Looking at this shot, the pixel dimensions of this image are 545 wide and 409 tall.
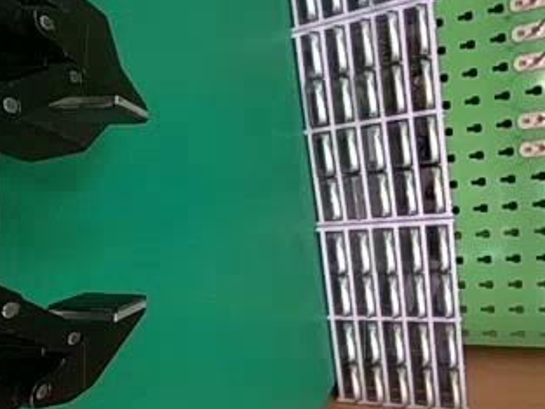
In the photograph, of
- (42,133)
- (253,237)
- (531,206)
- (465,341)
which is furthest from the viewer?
(465,341)

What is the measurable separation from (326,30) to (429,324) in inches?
19.99

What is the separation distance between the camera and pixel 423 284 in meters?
0.586

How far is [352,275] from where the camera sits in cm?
63.3

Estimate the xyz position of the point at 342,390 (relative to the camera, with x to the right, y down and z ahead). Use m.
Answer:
(0.128, 0.341, 0.672)

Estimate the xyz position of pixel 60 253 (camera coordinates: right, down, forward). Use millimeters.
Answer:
(-130, 30, 243)

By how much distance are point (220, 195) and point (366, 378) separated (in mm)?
459

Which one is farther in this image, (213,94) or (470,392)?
(470,392)

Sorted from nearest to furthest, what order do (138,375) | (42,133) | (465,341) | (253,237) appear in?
(42,133) < (138,375) < (253,237) < (465,341)

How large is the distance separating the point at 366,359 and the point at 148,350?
0.463 m

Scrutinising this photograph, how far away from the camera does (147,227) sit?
30.9cm

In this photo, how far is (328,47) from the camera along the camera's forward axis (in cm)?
60.4

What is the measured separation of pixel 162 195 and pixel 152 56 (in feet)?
0.396

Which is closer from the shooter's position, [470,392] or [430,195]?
[430,195]

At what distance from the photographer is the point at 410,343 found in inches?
24.05

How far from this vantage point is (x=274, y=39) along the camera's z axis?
22.30 inches

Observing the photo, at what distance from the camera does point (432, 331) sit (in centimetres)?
59.0

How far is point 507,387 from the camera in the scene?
2.123 ft

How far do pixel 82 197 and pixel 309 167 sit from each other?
435 millimetres

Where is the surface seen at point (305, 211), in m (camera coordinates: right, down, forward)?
(0.055, 0.011, 0.615)

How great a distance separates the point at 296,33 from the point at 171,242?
0.449 meters

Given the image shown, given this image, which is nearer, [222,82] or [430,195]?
[222,82]

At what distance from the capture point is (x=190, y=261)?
351 mm
